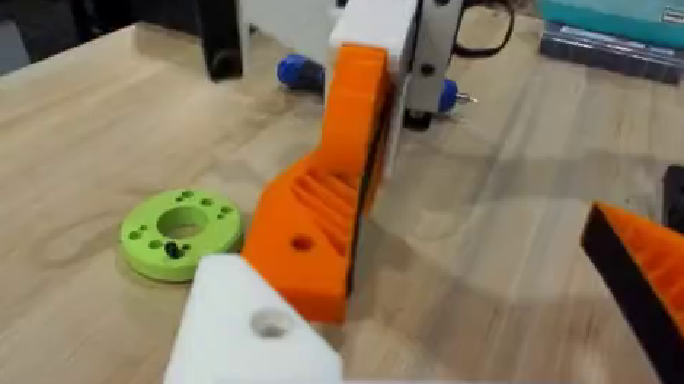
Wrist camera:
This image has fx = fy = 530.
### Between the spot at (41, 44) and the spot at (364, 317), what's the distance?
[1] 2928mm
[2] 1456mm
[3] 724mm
1

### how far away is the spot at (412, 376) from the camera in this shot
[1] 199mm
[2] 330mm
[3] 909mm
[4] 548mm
2

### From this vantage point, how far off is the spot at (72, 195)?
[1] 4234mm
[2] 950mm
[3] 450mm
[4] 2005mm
3

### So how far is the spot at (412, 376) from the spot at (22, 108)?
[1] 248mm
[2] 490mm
2

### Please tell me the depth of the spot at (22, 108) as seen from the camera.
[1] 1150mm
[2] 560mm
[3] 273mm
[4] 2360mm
2

